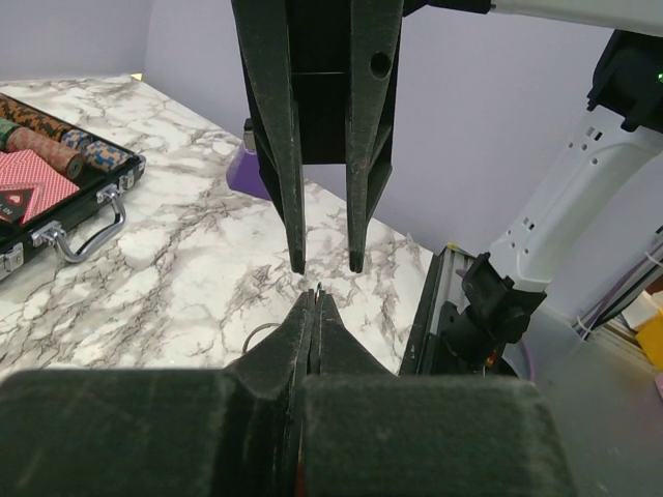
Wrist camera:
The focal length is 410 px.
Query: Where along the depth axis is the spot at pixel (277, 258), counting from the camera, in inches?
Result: 21.8 in
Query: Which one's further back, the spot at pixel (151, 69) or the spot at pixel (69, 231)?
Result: The spot at pixel (151, 69)
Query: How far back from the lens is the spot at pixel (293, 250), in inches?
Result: 6.4 in
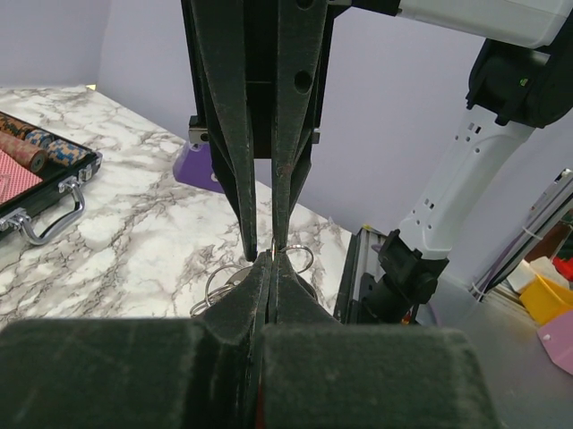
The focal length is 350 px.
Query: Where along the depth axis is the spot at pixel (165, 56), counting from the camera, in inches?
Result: 31.4 in
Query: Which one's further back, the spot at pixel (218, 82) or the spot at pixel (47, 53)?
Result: The spot at pixel (47, 53)
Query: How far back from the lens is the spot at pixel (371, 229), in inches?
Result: 33.0 in
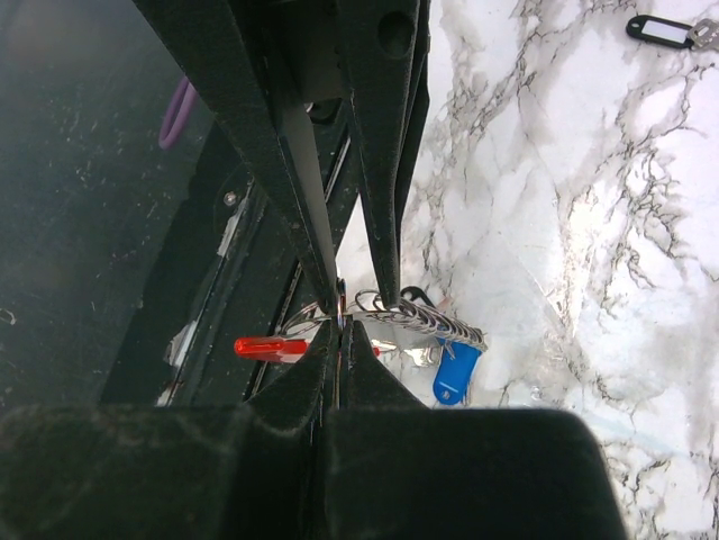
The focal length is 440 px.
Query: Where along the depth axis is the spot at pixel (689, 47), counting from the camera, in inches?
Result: 12.5 in
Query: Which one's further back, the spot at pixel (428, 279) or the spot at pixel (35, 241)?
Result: The spot at pixel (35, 241)
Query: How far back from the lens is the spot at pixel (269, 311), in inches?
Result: 13.7 in
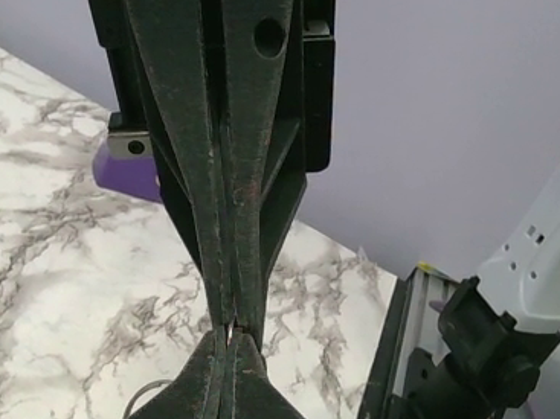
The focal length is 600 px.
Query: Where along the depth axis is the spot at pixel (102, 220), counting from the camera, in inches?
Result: 23.4 in
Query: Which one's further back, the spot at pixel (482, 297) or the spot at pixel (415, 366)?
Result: The spot at pixel (415, 366)
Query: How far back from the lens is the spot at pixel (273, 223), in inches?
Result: 7.5 in
